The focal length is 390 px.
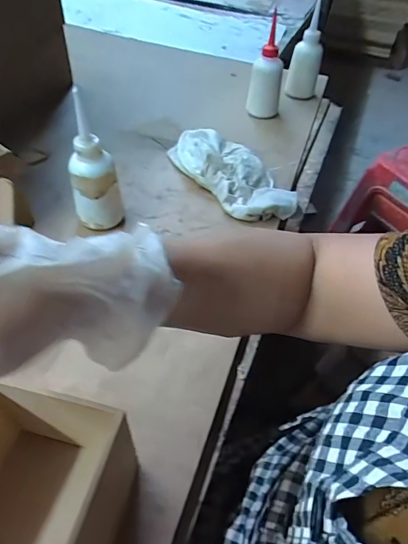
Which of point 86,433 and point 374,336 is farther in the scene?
point 86,433

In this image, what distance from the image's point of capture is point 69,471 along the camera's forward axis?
1.036 ft

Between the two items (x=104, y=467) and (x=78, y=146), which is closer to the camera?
(x=104, y=467)

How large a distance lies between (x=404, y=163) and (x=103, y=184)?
921 mm

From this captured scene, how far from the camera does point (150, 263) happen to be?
0.608ft

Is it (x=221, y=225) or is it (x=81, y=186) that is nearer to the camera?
(x=81, y=186)

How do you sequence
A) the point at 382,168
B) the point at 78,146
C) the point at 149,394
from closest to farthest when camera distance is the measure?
1. the point at 149,394
2. the point at 78,146
3. the point at 382,168

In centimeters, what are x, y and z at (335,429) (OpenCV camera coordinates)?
(8.1, 9.7, 23.5)

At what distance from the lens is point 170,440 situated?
13.54 inches

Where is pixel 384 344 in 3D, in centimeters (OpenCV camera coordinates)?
(13.6, 5.5, 29.1)

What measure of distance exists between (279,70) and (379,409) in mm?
678

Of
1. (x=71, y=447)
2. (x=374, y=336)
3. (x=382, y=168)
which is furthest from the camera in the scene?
(x=382, y=168)

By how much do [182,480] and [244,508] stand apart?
0.080 metres

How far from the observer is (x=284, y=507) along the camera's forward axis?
279mm

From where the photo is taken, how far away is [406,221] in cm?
103.7

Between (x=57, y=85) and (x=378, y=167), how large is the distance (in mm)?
834

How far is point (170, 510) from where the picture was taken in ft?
1.013

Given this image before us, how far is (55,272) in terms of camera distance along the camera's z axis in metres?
0.145

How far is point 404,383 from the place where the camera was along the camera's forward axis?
22.2 centimetres

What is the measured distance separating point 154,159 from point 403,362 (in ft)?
1.680

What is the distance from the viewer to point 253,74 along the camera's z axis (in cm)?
70.1

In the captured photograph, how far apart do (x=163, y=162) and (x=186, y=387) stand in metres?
0.397

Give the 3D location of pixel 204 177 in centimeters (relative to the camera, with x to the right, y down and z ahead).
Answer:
(0.1, -14.1, 58.6)
